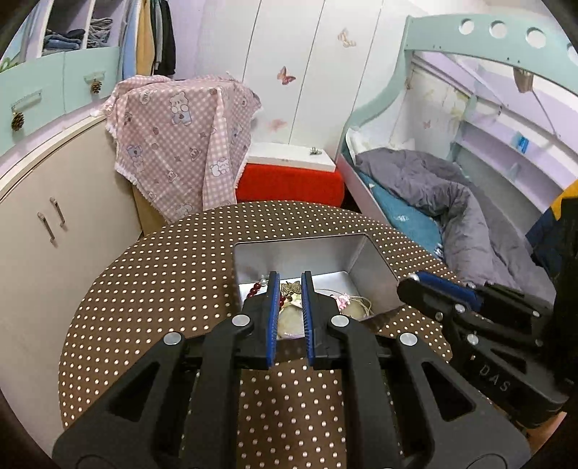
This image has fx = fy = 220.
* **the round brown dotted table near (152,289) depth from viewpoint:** 19.5cm
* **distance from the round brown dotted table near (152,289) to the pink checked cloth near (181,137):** 69.1cm
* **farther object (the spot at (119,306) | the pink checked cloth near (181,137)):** the pink checked cloth near (181,137)
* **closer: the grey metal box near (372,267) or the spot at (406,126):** the grey metal box near (372,267)
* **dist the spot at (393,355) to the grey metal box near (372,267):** 16.3cm
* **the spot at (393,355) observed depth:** 6.3cm
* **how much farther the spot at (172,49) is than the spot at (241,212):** 52.2cm
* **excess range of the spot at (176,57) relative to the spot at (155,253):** 70.0cm
